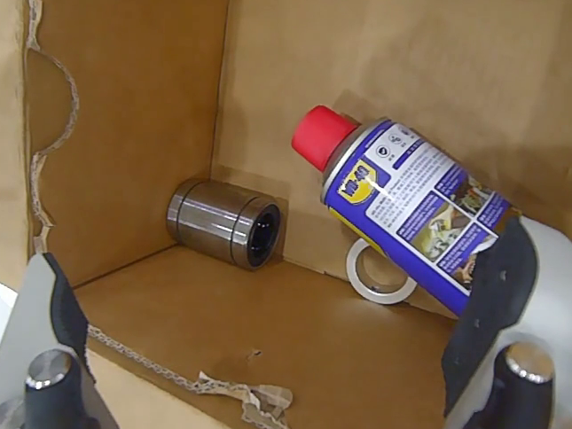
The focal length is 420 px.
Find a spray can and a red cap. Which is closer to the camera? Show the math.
Spray can: pixel (390, 185), depth ≈ 21.4 cm
Red cap: pixel (324, 129), depth ≈ 24.1 cm
Compare the depths: 21.4 < 24.1
Closer to the camera: spray can
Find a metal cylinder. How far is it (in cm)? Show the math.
Location: (232, 224)
Edge pixels: (171, 200), (276, 240)
Apparent span = √((276 − 171)² + (240 − 200)²) = 112 px
Physical span ≈ 8.1 cm
Distance = focal length × physical span ÷ apparent span = 420 × 8.1 ÷ 112 = 30.4 cm
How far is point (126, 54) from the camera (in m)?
0.24
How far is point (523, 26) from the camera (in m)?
0.22
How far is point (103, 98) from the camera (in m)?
0.24
